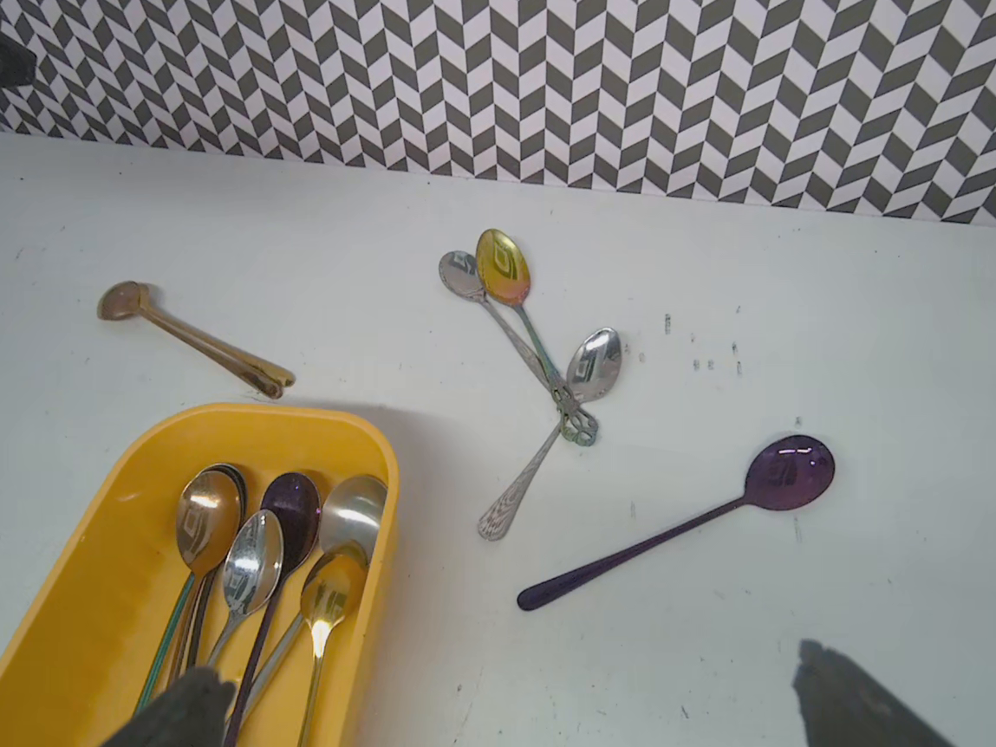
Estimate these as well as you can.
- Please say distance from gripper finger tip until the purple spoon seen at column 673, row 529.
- around 29.3 cm
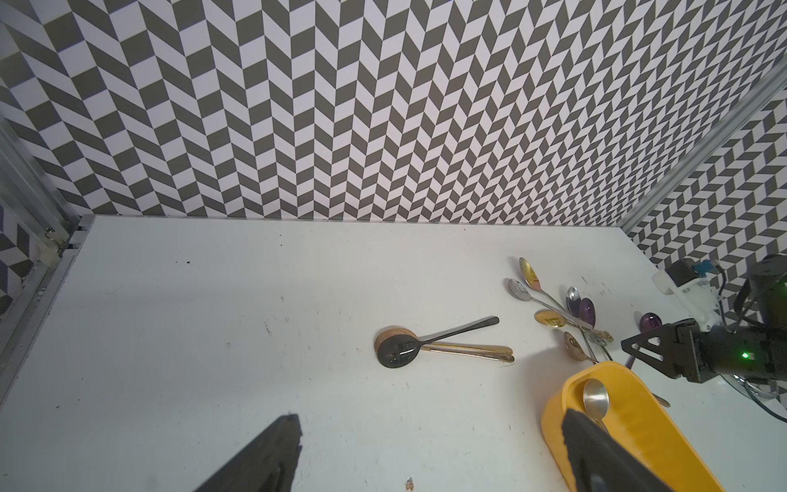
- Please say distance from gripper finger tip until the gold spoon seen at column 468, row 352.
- around 33.0 cm
